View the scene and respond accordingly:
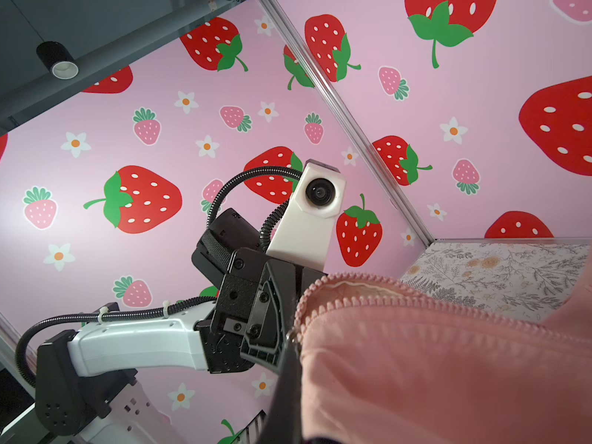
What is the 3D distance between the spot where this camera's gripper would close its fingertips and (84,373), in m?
0.34

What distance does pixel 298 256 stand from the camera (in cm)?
20.7

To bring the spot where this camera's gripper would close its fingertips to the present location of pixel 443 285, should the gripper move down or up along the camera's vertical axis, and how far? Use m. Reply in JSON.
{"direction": "down", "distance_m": 0.100}

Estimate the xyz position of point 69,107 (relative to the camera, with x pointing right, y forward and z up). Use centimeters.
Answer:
(-58.6, 66.1, 27.9)

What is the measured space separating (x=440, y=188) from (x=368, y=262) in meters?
0.30

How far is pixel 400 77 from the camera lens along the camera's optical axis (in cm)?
60.1

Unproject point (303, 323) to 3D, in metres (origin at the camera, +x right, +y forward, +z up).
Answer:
(0.003, 0.102, -0.039)

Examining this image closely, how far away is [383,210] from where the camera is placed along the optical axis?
2.794 ft

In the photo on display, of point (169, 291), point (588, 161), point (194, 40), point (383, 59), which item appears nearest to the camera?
point (588, 161)

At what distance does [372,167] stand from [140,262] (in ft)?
2.44

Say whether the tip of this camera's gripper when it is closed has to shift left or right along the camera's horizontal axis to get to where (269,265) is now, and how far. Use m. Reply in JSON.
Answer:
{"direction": "left", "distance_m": 0.020}

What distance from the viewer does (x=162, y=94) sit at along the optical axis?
715mm

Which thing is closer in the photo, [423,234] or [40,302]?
[40,302]

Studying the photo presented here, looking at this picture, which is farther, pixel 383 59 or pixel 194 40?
pixel 194 40

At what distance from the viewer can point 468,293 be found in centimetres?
54.3

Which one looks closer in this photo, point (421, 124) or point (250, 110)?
point (421, 124)

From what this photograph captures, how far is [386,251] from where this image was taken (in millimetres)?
844

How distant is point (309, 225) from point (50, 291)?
29.70 inches

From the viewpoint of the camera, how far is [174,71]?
72.6 cm

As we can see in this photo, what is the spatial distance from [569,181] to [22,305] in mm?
1191

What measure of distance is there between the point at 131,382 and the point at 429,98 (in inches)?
30.21

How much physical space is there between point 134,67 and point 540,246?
3.558 ft

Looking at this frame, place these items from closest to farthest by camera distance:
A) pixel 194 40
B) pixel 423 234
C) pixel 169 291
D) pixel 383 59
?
pixel 383 59
pixel 169 291
pixel 194 40
pixel 423 234

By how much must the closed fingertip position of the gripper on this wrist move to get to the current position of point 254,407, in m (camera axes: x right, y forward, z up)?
(-0.116, 0.612, -0.434)

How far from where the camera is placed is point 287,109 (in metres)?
0.80

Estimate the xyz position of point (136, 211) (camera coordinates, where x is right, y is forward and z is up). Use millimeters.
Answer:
(-425, 681, 28)

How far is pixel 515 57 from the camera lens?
40.6 cm
